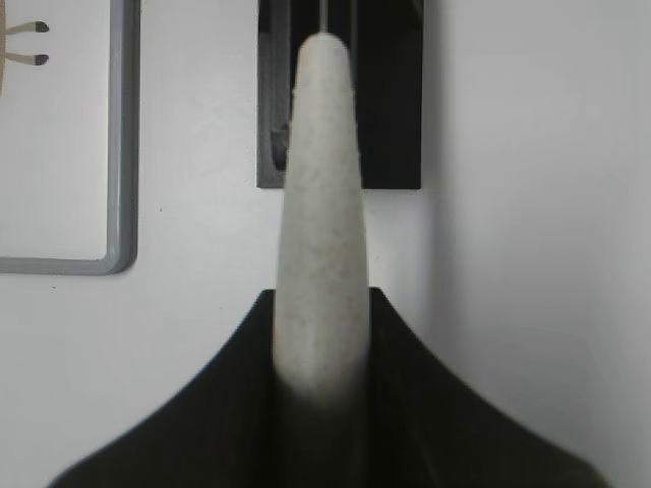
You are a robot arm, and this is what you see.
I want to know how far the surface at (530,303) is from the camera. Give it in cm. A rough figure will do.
~23 centimeters
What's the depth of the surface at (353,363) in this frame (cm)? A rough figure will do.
~8 centimeters
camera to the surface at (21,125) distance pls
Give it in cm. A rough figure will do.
~24 centimeters
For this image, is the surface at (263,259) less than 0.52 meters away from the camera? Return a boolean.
true
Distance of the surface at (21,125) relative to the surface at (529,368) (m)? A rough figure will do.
~0.27 meters
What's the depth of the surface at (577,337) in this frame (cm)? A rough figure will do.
~23 centimeters
